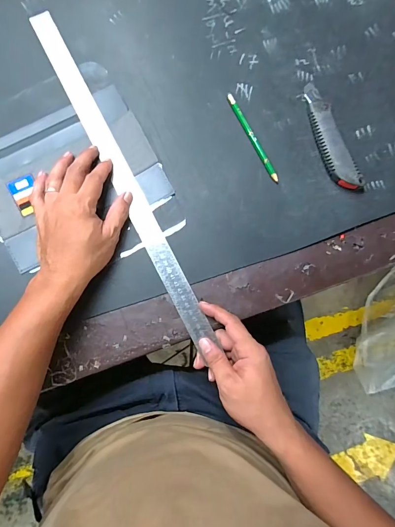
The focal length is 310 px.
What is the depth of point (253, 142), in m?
0.415
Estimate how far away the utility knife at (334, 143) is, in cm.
41.7
